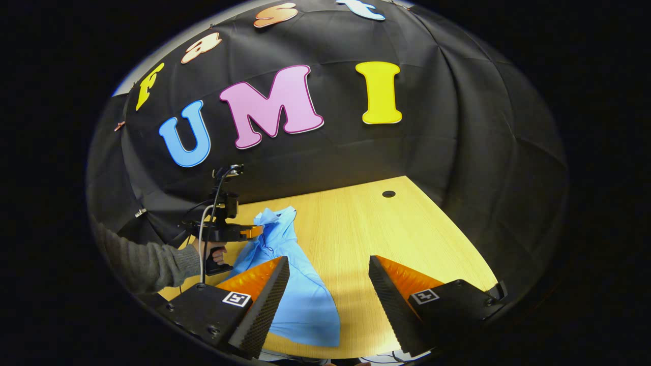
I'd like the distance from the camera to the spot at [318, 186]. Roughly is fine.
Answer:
about 0.75m
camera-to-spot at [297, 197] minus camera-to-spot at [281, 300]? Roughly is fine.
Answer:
about 0.49m
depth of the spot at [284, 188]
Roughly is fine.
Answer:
about 0.74m
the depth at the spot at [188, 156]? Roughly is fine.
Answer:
about 0.54m
